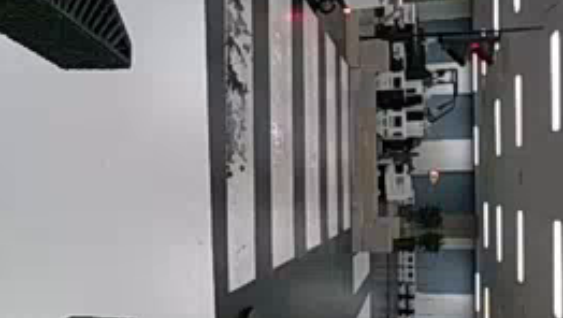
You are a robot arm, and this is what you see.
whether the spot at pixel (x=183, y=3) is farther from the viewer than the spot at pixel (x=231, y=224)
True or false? False.
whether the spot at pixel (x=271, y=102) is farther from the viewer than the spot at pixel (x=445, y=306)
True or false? False.
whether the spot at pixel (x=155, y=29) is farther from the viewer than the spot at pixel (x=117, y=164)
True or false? True.
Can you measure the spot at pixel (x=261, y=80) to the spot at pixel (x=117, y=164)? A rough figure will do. 2.7 meters.
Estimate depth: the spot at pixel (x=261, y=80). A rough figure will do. 3.1 meters.
